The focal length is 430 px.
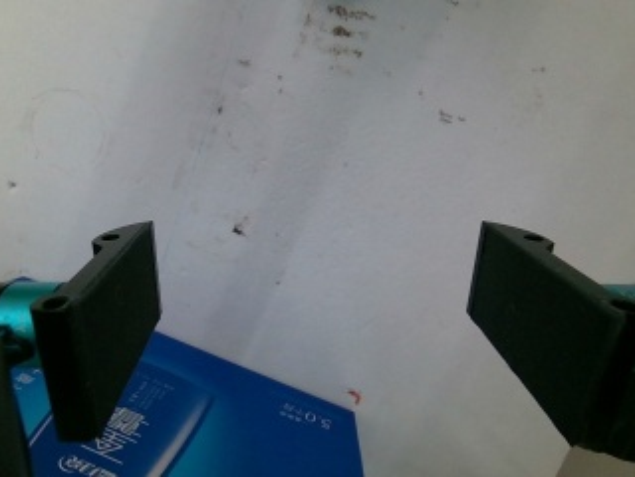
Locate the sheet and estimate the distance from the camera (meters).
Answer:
(334, 150), 0.270 meters

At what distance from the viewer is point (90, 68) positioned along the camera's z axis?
0.259 m

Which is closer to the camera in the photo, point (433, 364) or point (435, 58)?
point (435, 58)

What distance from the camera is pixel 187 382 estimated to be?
24.6 cm

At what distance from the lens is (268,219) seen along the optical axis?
27.6 centimetres

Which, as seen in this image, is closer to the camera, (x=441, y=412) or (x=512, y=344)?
(x=512, y=344)

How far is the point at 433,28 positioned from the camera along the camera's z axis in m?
0.261

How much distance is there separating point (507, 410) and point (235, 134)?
25.5cm

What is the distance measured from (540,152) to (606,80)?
5.3 cm

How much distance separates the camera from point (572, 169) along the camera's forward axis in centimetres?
27.5

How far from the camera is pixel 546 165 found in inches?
10.81

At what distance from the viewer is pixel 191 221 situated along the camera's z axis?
0.275 metres

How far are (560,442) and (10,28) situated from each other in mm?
449

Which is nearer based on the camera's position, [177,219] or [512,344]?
[512,344]

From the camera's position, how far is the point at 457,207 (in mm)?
277

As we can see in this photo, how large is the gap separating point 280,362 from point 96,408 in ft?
0.746

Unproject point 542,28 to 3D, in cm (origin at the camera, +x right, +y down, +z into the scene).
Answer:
(13.0, -12.2, 26.2)

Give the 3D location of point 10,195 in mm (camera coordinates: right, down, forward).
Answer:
(-207, -29, 271)
